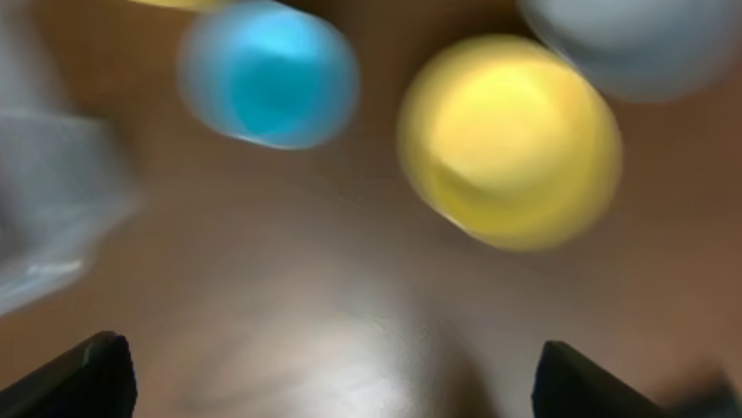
What's the horizontal offset of the yellow cup at (x=511, y=143) from the tool tip in this view in cm? Answer in JSON. Count right as positive.

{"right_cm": 12.5}

what's the forward distance to the yellow cup at (x=511, y=143) from the fingertips along the gripper's axis
Report lengths in cm. Answer in JSON.

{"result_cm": 29.2}

